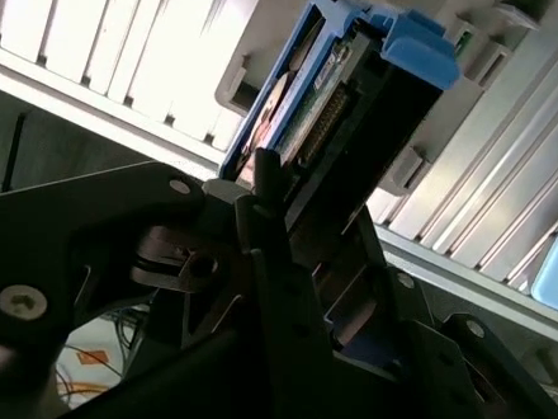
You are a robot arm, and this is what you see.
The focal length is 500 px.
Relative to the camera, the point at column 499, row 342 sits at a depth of 12.0 centimetres.
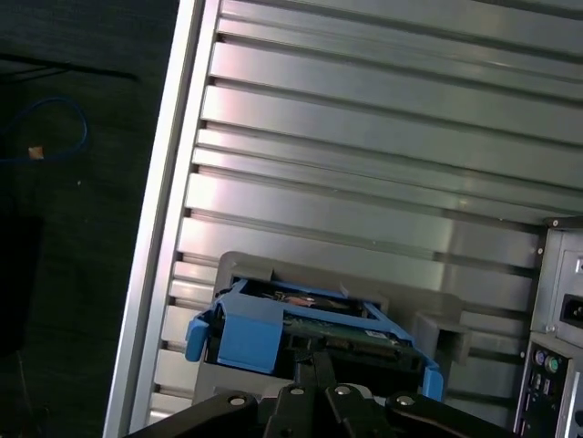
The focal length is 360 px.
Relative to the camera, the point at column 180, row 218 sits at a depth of 32.0 centimetres.
